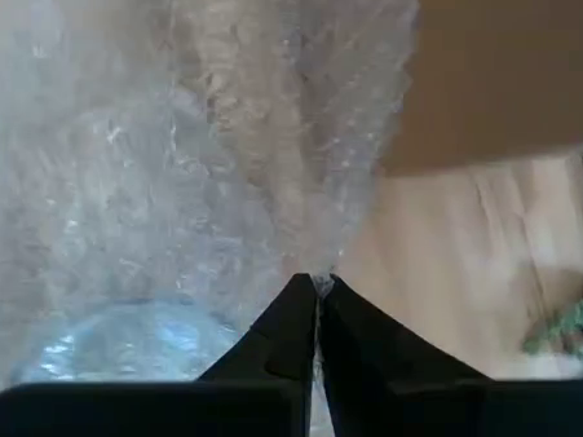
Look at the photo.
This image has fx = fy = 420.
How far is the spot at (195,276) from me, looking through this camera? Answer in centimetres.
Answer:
23.8 cm.
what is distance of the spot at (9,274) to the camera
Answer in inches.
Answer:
7.6 in.
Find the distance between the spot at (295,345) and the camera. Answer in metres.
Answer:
0.066 m.
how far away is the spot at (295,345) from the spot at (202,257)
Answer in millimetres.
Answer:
183 mm.
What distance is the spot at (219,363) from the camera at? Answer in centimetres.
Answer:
6.1 cm.
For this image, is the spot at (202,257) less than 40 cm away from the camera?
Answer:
Yes.
